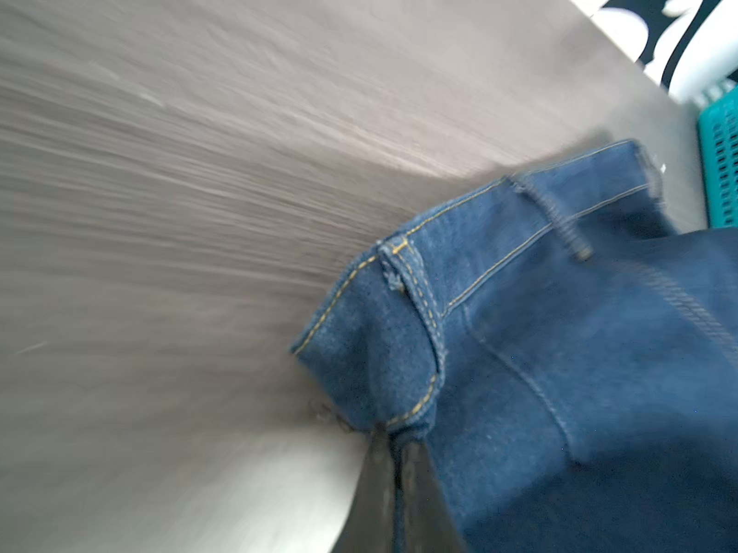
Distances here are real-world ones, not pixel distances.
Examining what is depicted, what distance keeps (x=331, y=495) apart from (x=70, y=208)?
132mm

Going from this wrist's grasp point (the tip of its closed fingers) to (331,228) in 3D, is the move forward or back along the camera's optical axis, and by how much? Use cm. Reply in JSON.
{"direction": "forward", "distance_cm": 4.5}

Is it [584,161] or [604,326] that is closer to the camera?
[604,326]

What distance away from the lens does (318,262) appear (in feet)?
0.448

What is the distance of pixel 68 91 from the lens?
0.352 feet

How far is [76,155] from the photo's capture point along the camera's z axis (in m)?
0.106

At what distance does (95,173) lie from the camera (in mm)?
108

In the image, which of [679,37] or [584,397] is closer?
[584,397]

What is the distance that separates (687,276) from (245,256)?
205 millimetres

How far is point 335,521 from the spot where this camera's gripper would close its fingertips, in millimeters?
57

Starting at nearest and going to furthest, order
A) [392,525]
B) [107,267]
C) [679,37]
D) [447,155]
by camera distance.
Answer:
1. [392,525]
2. [107,267]
3. [447,155]
4. [679,37]

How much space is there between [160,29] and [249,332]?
0.114 metres

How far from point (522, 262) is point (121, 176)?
177mm

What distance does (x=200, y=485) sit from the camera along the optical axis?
11.0 cm

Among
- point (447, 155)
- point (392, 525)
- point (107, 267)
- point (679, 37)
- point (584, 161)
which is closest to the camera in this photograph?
point (392, 525)

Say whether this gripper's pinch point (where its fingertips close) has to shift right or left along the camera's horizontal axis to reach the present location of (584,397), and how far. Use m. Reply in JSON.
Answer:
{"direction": "right", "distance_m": 0.083}

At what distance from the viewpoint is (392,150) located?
0.527 ft

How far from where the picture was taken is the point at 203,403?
113mm

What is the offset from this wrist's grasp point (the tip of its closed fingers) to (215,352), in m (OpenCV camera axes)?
(-0.062, -0.022, 0.020)

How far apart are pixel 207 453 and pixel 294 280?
0.209 feet

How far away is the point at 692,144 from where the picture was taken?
37.9cm

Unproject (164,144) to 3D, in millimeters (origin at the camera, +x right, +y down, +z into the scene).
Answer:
(-74, -45, 117)

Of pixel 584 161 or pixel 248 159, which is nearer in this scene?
pixel 248 159

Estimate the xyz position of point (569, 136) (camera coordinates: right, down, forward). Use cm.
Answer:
(16.5, -10.8, 24.1)

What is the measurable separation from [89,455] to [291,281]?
7.7 centimetres

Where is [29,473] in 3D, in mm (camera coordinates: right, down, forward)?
(-94, 51, 94)

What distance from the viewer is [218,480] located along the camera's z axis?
113mm
